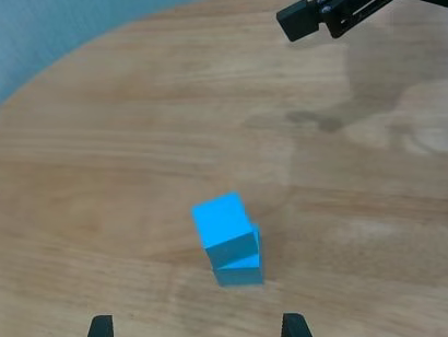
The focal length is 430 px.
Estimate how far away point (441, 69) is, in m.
0.334
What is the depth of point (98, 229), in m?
0.349
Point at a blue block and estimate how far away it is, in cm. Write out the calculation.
Pixel: (226, 232)
Edges: (214, 199), (237, 260)
Span in the image = sqrt((237 - 214)**2 + (260 - 199)**2) = 65 px
Physical span ~ 3.9 cm
Distance from the camera = focal length * physical span / span in the image = 430 * 3.9 / 65 = 25.8 cm
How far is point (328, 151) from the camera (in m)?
0.325
